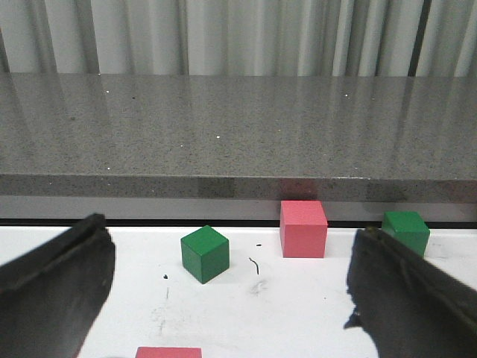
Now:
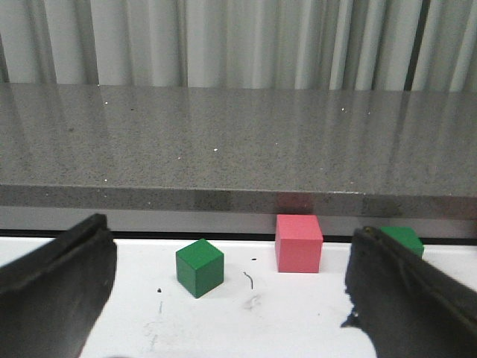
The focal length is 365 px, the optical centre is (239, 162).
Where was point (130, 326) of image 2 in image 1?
[137, 311]
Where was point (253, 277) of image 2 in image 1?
[258, 263]
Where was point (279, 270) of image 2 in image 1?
[285, 255]
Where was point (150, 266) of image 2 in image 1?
[155, 253]
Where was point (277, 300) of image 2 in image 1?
[283, 285]
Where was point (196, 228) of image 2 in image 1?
[200, 215]
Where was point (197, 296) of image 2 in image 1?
[203, 282]
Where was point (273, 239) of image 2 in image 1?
[278, 225]
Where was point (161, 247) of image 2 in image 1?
[166, 235]
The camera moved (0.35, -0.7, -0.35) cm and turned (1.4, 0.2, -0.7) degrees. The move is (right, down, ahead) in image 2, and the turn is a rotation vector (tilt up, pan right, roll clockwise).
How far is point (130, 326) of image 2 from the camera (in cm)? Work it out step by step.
Same point in image 1: (137, 311)
Lens distortion: small
Without the rotation = (137, 311) rotated by (-1.4, -0.2, 0.7) degrees = (133, 320)
Parallax in y = 320 − 326 = -6 px, too small to triangulate
Depth by eye ≈ 44.4 cm
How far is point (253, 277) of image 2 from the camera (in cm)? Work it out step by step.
Same point in image 1: (258, 263)
Lens distortion: small
Without the rotation = (258, 263) rotated by (-1.4, -0.2, 0.7) degrees = (256, 273)
Parallax in y = 273 − 277 = -4 px, too small to triangulate
Depth by eye ≈ 52.3 cm
